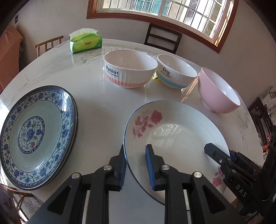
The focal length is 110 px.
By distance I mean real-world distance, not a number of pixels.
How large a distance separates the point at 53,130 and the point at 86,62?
24.8 cm

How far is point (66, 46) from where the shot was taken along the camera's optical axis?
0.37 metres

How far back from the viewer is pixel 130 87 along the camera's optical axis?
207mm

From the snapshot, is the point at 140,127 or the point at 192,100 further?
the point at 192,100

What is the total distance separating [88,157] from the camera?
0.13 m

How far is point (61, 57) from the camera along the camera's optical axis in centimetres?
28.4

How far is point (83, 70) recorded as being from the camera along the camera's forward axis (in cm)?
24.5

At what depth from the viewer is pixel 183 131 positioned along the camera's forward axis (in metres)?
0.17

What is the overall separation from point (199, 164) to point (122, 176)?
13.0 cm

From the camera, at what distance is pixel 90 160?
12.8 cm

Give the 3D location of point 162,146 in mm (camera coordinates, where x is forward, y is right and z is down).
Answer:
(145, 38, 40)

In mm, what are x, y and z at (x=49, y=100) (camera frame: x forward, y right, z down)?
(151, -165, -35)

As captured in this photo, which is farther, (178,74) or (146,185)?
(178,74)

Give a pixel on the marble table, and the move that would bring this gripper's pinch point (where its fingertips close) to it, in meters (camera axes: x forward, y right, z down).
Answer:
(96, 103), offset (0.056, -0.073, -0.064)

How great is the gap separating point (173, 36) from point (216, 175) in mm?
1164

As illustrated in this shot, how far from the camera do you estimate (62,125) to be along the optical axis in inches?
5.16

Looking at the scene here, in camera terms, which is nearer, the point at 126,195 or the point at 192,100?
the point at 126,195

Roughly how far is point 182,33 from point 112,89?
1074 mm
